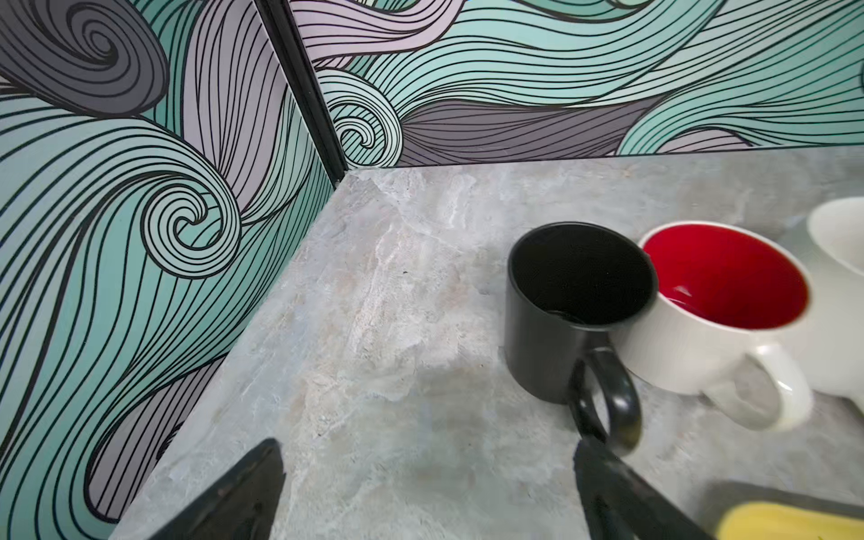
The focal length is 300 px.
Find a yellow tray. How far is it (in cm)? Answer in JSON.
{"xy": [754, 520], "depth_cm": 16.4}
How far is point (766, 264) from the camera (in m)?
0.189
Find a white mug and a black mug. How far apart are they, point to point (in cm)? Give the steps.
White mug: pixel (733, 293), depth ≈ 20.8 cm
Black mug: pixel (580, 274), depth ≈ 22.4 cm
Gap across the image ≈ 9.8 cm
Depth gap = 22.4 - 20.8 = 1.6 cm
Distance = sqrt(gap across the image^2 + depth gap^2) = sqrt(9.8^2 + 1.6^2) = 9.9 cm
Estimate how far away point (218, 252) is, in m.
0.350
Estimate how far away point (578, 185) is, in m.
0.385
